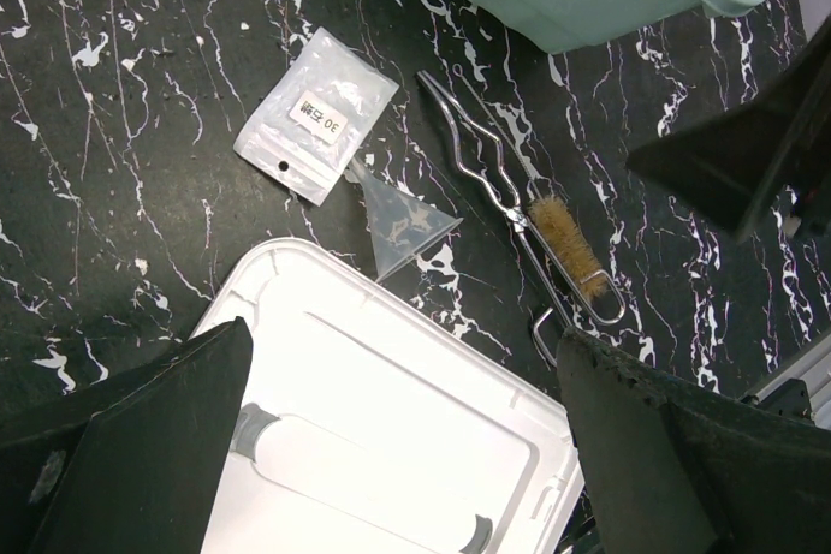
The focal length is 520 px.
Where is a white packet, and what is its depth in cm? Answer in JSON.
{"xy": [306, 130], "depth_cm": 29.9}
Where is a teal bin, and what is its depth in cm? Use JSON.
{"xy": [571, 12], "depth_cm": 32.0}
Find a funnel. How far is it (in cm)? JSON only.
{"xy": [408, 224], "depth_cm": 33.4}
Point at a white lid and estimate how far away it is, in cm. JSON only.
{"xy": [415, 445], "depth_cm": 33.9}
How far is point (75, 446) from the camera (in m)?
0.072
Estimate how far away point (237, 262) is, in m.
0.294
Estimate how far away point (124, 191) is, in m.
0.269
